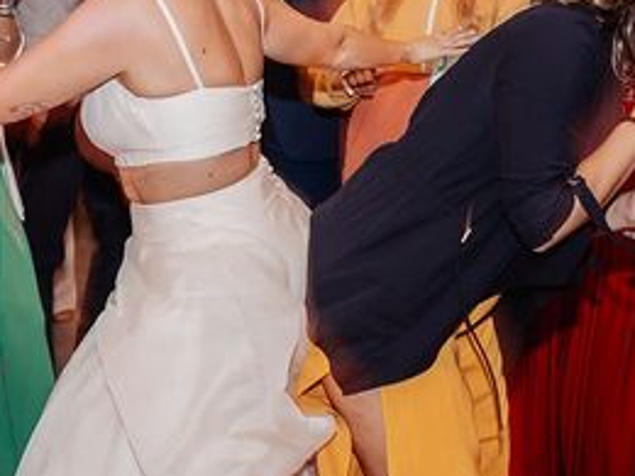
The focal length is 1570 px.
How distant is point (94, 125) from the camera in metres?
2.69

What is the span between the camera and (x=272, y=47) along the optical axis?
9.51 feet

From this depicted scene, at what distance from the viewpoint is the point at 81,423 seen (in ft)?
8.67

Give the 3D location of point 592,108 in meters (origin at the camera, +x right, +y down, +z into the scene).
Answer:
(0.43, -0.20, 2.45)

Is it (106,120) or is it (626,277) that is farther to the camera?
(626,277)

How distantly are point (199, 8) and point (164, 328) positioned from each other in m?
0.54

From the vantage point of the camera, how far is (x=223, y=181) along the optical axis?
269 centimetres

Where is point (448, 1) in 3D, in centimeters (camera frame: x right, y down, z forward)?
(35, -63, 417)

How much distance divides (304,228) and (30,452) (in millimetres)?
607

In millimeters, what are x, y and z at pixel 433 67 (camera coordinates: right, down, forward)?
(269, -396, 3625)

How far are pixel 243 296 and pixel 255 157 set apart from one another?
0.89ft

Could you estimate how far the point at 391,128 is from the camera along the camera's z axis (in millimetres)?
4195

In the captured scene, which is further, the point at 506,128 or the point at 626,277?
the point at 626,277

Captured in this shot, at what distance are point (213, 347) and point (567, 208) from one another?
0.64 m

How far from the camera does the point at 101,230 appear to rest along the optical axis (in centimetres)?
459

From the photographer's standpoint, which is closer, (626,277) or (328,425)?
(328,425)

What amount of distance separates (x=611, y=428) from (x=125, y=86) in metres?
2.05

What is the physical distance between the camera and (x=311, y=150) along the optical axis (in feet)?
15.8

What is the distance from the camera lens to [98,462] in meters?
2.61

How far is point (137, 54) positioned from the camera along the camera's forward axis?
257cm

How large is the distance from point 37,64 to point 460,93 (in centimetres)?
68
